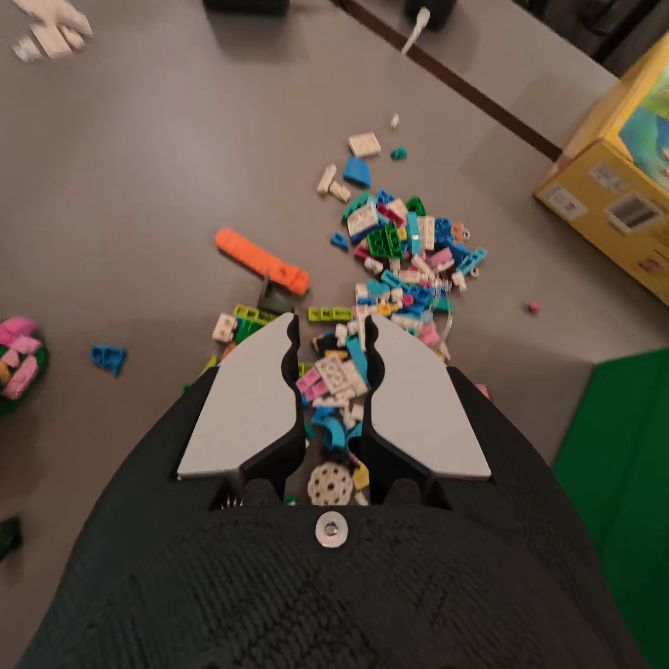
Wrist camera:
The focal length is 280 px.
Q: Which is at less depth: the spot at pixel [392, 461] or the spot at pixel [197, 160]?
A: The spot at pixel [392, 461].
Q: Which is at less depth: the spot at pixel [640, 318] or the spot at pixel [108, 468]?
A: The spot at pixel [108, 468].
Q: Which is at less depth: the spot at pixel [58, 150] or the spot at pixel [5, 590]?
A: The spot at pixel [5, 590].
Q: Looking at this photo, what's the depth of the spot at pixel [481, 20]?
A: About 31.0 cm.
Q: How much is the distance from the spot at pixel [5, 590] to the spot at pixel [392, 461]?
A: About 22.0 cm.
